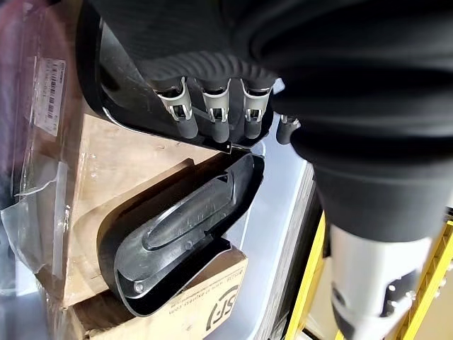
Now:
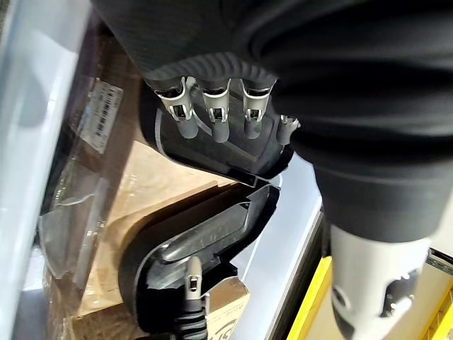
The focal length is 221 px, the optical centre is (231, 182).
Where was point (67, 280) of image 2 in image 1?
[47, 273]
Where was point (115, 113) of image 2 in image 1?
[62, 89]
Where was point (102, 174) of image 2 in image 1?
[60, 158]
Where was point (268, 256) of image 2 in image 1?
[260, 225]
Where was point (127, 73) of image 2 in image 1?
[67, 41]
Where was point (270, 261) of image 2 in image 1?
[262, 230]
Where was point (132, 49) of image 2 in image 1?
on the gripper
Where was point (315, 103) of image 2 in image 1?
on the gripper
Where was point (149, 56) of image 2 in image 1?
on the gripper
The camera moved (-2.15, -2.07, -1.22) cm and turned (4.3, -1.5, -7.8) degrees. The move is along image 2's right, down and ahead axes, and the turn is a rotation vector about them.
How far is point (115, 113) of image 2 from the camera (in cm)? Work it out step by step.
In image 1: (62, 89)
Lens distortion: small
Without the rotation = (62, 89) rotated by (-4.3, 1.5, 7.8) degrees = (88, 89)
Disparity in x = 88 − 115 = -27 px
Pixels from centre = 88 − 231 = -143 px
Depth = (focal length × move right − pixels from centre × move ahead) ÷ disparity = (221 × (-2.15) − (-143) × (-1.22)) ÷ (-27) = (-475.15 − 174.46) ÷ (-27) = -649.61 ÷ (-27) = 24.1 cm
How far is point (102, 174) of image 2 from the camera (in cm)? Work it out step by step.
In image 1: (60, 158)
Lens distortion: small
Without the rotation = (60, 158) rotated by (-4.3, 1.5, 7.8) degrees = (74, 153)
Disparity in x = 74 − 102 = -28 px
Pixels from centre = 74 − 231 = -157 px
Depth = (focal length × move right − pixels from centre × move ahead) ÷ disparity = (221 × (-2.15) − (-157) × (-1.22)) ÷ (-28) = (-475.15 − 191.54) ÷ (-28) = -666.69 ÷ (-28) = 23.8 cm
